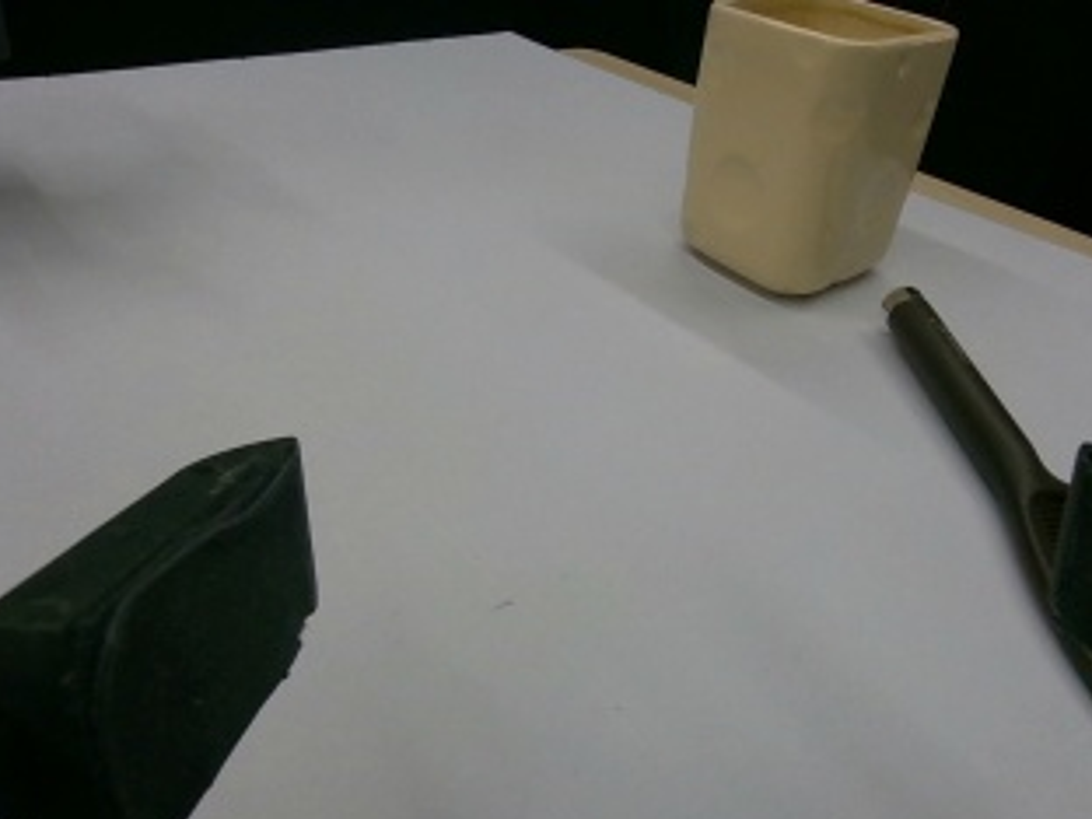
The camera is 16.8 centimeters above the tabletop.
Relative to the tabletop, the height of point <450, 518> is 0.0 centimeters.
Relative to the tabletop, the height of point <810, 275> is 1.7 centimeters.
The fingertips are 9.3 centimeters off the tabletop.
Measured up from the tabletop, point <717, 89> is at 8.0 centimeters.
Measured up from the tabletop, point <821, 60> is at 10.3 centimeters.
